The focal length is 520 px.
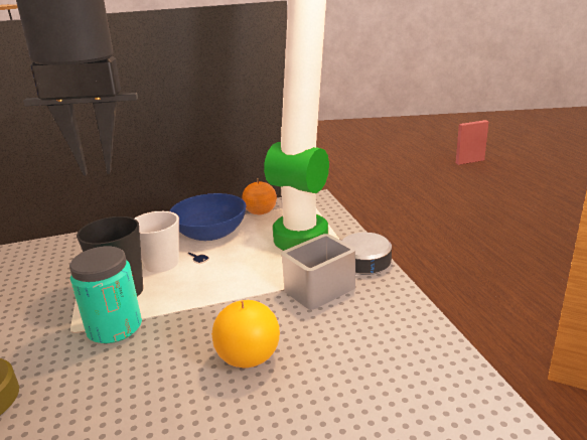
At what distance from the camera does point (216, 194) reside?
1.01 meters

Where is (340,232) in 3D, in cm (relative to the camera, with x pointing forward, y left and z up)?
(95.3, -8.7, -2.2)

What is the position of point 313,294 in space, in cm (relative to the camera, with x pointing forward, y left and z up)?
(73.3, -2.9, -10.5)

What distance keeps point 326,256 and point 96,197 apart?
2.343 ft

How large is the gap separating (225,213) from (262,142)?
1.263ft

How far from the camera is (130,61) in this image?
1.17 meters

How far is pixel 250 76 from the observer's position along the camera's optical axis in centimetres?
125.9

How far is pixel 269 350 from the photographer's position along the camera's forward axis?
0.62 meters

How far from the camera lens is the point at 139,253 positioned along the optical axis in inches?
30.72

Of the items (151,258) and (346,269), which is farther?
(151,258)

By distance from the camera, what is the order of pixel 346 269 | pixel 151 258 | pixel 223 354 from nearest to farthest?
pixel 223 354, pixel 346 269, pixel 151 258

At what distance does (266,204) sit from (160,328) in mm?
352

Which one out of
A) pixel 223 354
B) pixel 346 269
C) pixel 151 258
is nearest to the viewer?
pixel 223 354

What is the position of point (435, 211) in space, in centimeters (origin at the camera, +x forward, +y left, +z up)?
(273.6, -75.3, 4.3)

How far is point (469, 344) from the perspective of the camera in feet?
2.17

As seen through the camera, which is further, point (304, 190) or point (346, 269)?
point (304, 190)

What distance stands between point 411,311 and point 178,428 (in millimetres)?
346

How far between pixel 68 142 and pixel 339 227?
0.56 meters

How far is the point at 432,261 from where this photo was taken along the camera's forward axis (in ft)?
7.55

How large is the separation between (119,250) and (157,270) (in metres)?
0.16

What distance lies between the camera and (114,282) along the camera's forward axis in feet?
2.19

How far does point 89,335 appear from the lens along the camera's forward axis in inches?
27.58
